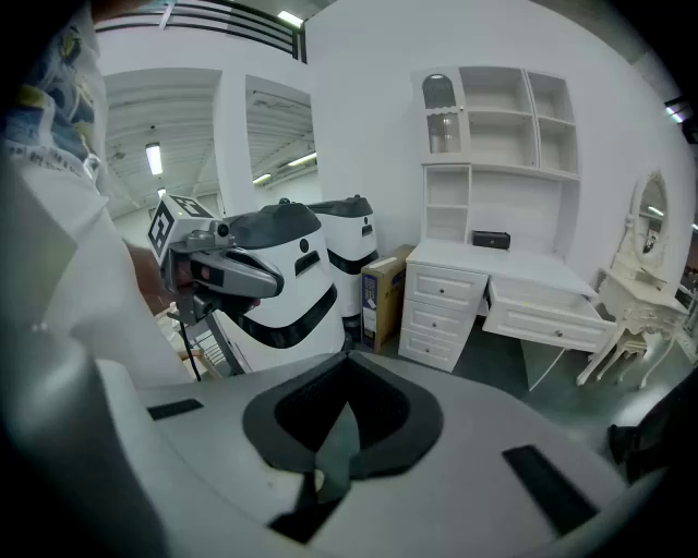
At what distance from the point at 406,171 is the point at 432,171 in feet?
0.881

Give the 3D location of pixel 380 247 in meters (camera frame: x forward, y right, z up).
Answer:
(1.569, 0.292, 0.283)

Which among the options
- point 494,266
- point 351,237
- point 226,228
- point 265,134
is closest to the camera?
point 226,228

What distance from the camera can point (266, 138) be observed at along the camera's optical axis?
2.748 metres

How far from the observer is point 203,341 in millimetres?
1241

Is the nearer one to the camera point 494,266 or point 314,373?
point 314,373

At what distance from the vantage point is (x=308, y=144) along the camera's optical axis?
3.056 metres

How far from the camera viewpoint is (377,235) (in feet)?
5.032

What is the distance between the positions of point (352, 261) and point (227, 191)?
103.4cm

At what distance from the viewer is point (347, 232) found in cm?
105.8

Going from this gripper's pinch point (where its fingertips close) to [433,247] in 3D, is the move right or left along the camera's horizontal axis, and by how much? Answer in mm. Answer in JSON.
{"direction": "right", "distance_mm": 516}

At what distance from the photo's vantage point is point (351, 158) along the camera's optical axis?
1.371 m

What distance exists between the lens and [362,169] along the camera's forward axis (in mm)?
1354

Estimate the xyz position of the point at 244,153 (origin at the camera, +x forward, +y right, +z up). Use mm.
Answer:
(931, -777, 920)

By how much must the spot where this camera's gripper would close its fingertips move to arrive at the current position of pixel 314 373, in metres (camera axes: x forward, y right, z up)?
(-0.026, -0.012, 0.001)

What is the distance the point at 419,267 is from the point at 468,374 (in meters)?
0.846

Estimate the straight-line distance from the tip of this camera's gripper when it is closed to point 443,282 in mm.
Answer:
799

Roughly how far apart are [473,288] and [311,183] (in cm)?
445.1

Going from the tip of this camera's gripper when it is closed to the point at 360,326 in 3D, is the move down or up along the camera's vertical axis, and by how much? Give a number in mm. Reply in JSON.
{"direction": "down", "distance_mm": 319}

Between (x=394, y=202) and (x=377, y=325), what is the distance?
1.016 metres

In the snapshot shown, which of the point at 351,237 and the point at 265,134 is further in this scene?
the point at 265,134

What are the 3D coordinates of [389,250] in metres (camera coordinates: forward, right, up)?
(1.517, 0.376, 0.255)

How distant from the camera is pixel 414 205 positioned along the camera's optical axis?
4.054 ft

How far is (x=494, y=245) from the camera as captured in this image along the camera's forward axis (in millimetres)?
861

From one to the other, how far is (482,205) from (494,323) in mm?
896

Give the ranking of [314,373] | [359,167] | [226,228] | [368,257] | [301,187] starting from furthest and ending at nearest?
[301,187], [359,167], [368,257], [226,228], [314,373]

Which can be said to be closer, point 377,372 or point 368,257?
point 377,372
